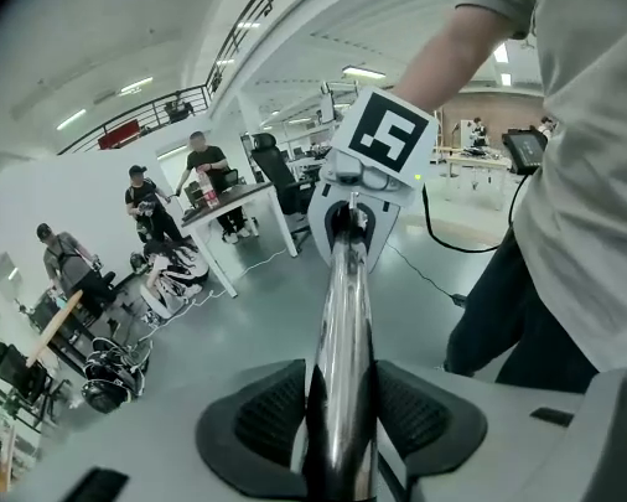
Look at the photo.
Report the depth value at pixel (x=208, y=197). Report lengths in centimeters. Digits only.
144.9
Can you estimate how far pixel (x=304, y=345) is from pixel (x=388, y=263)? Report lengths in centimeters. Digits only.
91.5
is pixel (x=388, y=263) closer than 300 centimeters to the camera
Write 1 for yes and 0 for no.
1
